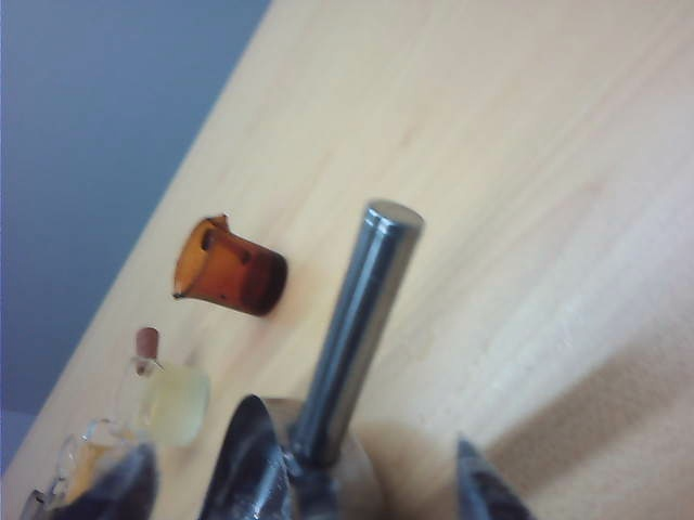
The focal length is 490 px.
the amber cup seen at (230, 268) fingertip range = 0.25 meters.
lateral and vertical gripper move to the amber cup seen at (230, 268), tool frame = 0.08 meters to the left, 0.10 meters down.
